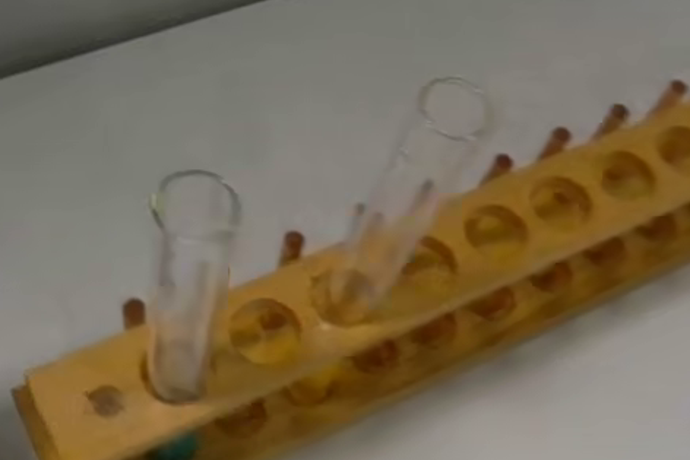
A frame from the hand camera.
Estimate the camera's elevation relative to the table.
Approx. 35.0 cm.

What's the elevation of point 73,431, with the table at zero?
Approx. 8.9 cm.

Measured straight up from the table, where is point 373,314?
Approx. 9.1 cm.

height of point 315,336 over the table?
Approx. 8.8 cm.

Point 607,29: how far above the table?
Approx. 0.0 cm.

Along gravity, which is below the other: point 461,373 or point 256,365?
Point 461,373.

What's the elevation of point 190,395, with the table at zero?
Approx. 9.3 cm.

